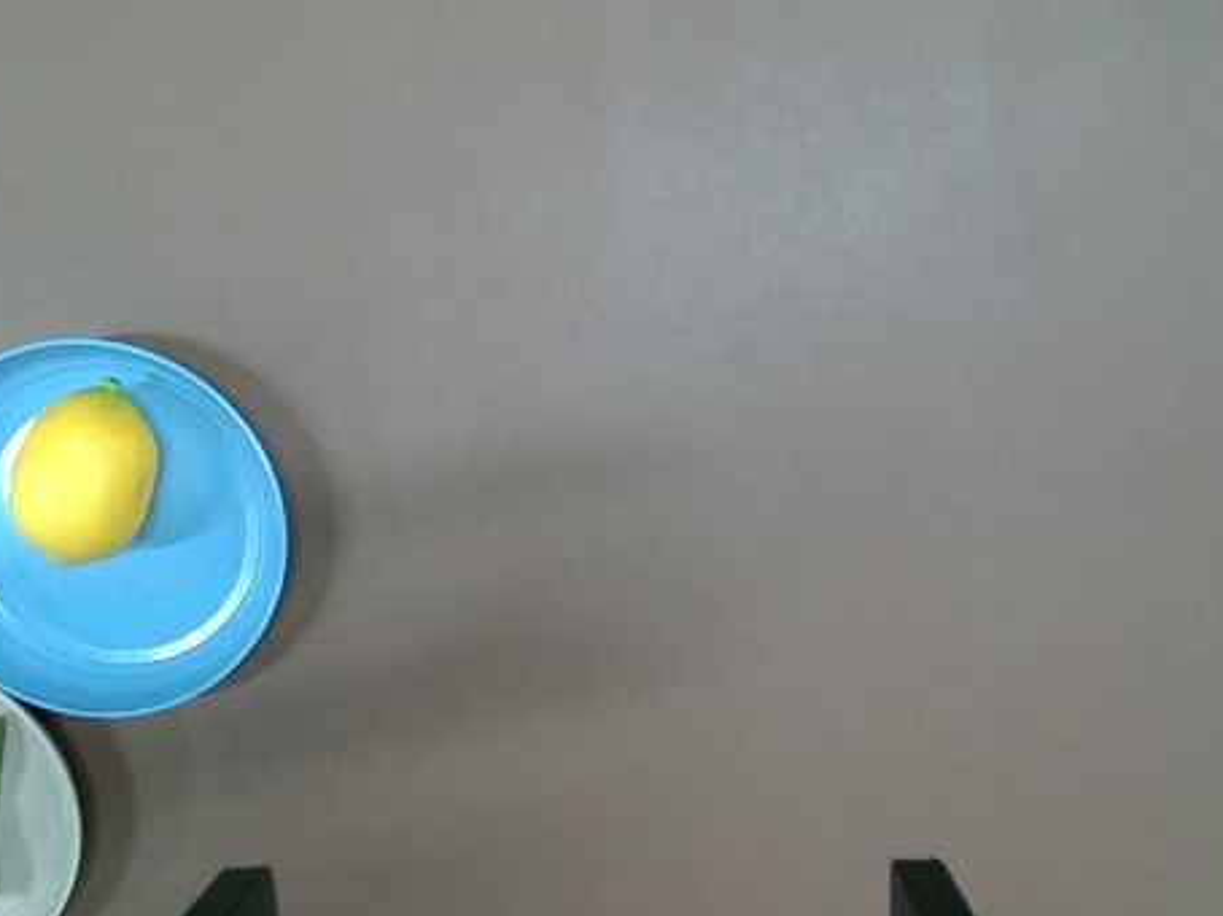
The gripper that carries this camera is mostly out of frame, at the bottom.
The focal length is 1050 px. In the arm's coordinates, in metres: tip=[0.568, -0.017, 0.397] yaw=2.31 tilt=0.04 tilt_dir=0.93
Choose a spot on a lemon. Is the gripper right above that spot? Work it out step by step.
Lemon: at (84, 478)
Spot straight below the gripper: (622, 496)
Gap right in the image ≈ -0.252 m
Gap up in the image ≈ 0.022 m
Image right, in the arm's axes = (cos(yaw), sin(yaw)) = (cos(2.31), sin(2.31)) = (-0.674, 0.739)
Image up, in the arm's axes = (-sin(yaw), cos(yaw)) = (-0.739, -0.674)
Move = gap right × image right + gap up × image up = -0.252 × (-0.674, 0.739) + 0.022 × (-0.739, -0.674) = (0.154, -0.201) m
Target = tip + move = (0.568, -0.017) + (0.154, -0.201) = (0.722, -0.218) m
Distance to move = √(0.154² + (-0.201)²) = 0.253 m
Lined up (within 0.02 m)? 0.253 ≥ 0.02, so no
